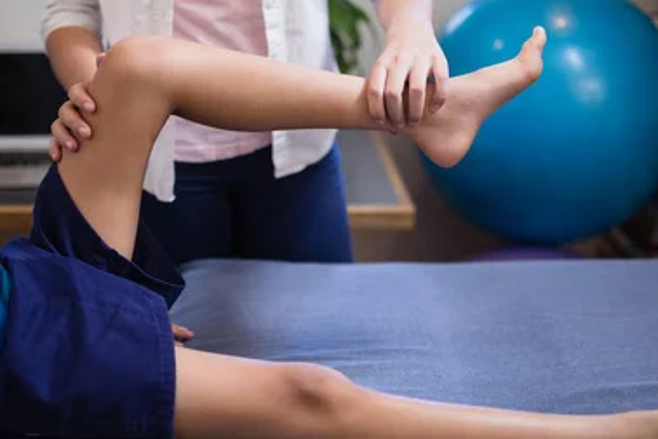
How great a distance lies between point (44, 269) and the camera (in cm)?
118

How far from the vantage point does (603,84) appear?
1919 mm

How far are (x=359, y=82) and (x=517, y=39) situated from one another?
35.5 inches

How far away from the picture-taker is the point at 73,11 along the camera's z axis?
4.60ft

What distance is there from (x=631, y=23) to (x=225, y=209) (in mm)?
1036

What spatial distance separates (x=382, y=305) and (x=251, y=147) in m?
0.35

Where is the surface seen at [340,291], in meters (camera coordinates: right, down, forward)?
(0.02, 0.12, 1.58)

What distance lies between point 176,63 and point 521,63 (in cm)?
46

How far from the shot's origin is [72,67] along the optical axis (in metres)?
1.35

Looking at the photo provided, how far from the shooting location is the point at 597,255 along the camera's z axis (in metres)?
2.84

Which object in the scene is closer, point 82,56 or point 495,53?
point 82,56

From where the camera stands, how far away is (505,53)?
196 centimetres

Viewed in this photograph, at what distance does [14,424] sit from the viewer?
3.56 ft

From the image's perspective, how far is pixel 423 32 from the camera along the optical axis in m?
1.24

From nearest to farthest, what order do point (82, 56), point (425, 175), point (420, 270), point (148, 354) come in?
point (148, 354) < point (82, 56) < point (420, 270) < point (425, 175)

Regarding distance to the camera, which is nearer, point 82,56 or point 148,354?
point 148,354

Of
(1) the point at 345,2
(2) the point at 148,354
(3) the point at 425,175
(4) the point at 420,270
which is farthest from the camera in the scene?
(3) the point at 425,175

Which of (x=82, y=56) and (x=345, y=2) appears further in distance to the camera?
(x=345, y=2)

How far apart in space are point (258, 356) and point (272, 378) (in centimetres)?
21

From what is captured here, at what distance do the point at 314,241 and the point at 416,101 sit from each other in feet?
1.71

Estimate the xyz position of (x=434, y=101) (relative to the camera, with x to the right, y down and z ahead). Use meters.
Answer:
(0.13, -0.15, 1.18)

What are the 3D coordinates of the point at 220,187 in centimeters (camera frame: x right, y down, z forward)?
(-17, -5, 146)

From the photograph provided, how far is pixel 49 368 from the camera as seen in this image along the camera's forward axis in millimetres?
1102
